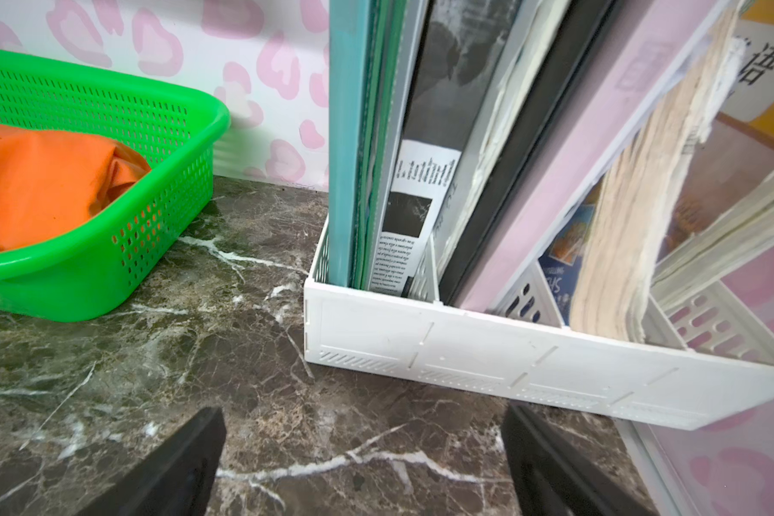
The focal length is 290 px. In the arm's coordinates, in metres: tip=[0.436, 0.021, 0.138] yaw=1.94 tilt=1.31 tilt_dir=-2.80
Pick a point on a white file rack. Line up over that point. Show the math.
White file rack: at (665, 384)
Where the gripper would land: (335, 507)
Error right in the image: about 0.220 m
Error up in the image: about 0.060 m
Image right, in the arm's axes = (cos(yaw), sin(yaw)) = (cos(1.94), sin(1.94)) = (-0.361, 0.933)
Image up, in the arm's axes = (-sin(yaw), cos(yaw)) = (-0.933, -0.361)
Move = error right * image right + error up * image up = 0.220 * (-0.361, 0.933) + 0.060 * (-0.933, -0.361) = (-0.135, 0.184) m
Target = tip + move = (0.436, 0.021) + (-0.135, 0.184) = (0.301, 0.205) m
Distance to move = sqrt((-0.135)^2 + 0.184^2) = 0.228 m
Lined up to begin with (within 0.02 m)? 0.228 >= 0.02, so no
